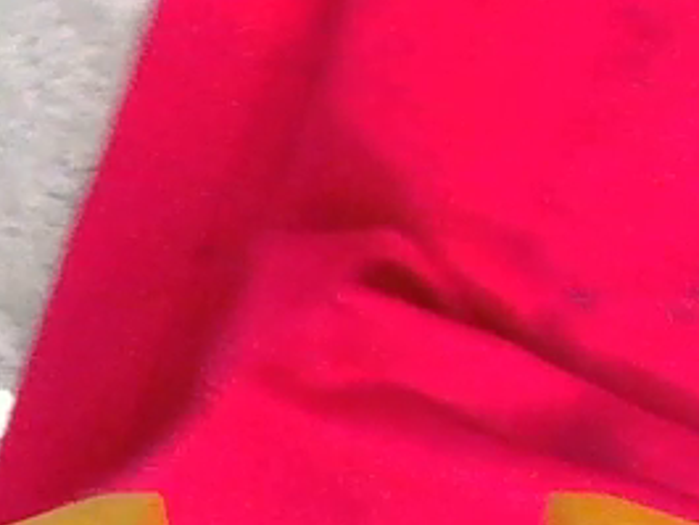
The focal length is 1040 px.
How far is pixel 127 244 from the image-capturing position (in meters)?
0.179

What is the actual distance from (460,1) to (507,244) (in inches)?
1.67

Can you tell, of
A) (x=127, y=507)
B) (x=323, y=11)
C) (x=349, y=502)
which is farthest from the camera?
(x=349, y=502)

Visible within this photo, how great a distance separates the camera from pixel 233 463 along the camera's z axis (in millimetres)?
187

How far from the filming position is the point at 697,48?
0.564 feet

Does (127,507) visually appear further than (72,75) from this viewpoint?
No

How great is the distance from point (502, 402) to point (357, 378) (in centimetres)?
2.6

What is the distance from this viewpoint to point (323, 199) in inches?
6.97

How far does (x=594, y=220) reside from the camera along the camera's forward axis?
7.05 inches

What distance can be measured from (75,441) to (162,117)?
2.40 inches

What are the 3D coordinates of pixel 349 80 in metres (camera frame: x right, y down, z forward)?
(0.000, -0.031, 0.172)

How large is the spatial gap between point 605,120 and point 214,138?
0.066 metres

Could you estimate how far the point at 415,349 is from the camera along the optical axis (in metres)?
0.183

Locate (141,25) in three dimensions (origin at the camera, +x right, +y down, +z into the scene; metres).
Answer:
(-0.035, -0.040, 0.170)

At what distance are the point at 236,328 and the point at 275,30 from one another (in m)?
0.052

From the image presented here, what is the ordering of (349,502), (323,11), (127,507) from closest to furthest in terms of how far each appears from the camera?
(127,507)
(323,11)
(349,502)

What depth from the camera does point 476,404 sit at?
0.187m

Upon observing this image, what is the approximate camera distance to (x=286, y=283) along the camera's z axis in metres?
0.179

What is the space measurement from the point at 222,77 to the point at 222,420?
60 millimetres

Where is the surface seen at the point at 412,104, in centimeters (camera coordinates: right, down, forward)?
(1.1, -2.7, 17.3)

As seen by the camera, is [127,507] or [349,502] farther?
[349,502]

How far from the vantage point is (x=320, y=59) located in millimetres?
171
